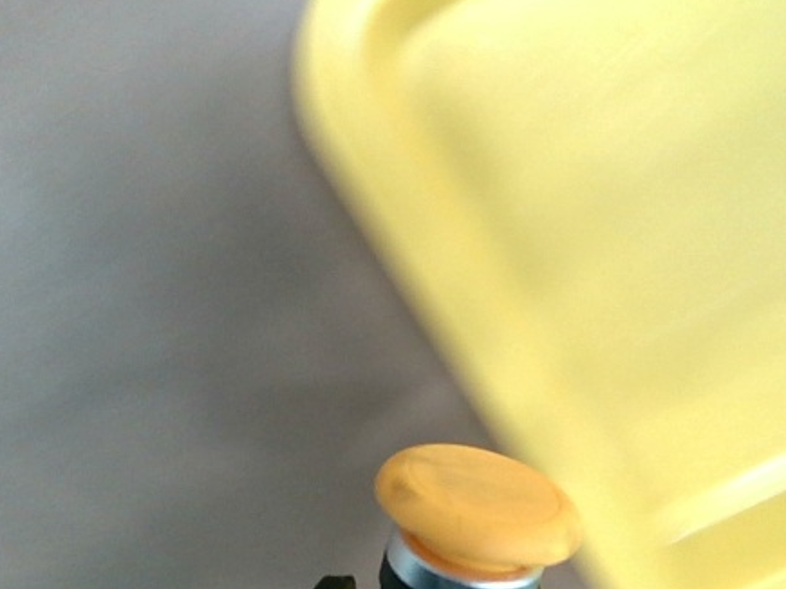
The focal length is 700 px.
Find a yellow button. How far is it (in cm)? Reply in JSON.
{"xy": [477, 508], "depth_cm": 12.5}
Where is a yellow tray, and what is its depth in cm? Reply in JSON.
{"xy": [694, 179], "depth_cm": 22.3}
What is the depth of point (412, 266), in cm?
20.0
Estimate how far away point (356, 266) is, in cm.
22.3
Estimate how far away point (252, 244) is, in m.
0.217
